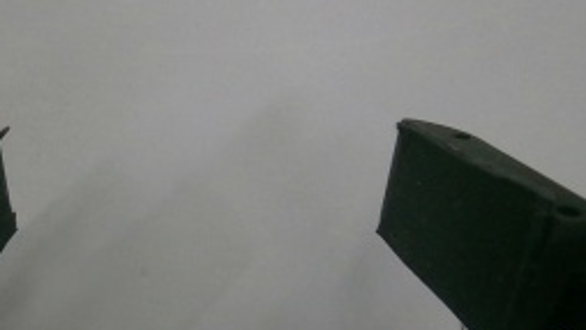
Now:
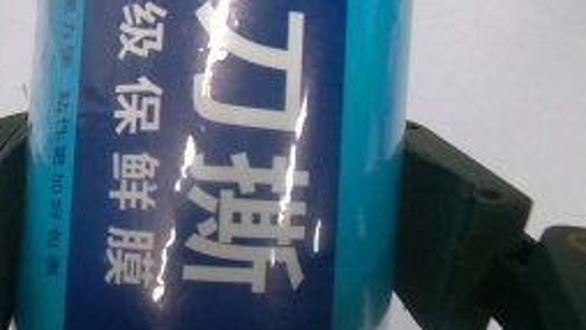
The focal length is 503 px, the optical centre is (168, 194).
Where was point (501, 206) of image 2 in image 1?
on the gripper
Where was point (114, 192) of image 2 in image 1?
out of view
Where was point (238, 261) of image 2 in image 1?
out of view
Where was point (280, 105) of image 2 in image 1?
out of view
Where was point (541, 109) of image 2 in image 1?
out of view
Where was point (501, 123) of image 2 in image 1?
out of view
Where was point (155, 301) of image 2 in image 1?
out of view
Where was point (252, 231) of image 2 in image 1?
out of view
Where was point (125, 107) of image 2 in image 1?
out of view
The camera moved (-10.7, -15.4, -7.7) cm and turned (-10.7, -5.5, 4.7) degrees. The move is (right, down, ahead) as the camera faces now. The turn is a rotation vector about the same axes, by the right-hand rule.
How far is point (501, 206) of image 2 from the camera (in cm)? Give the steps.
In image 1: it moves with the camera, so can't triangulate
Estimated depth ≈ 6.8 cm
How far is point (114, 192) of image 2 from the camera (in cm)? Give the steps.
In image 1: out of view, so can't triangulate
Estimated depth ≈ 5.8 cm
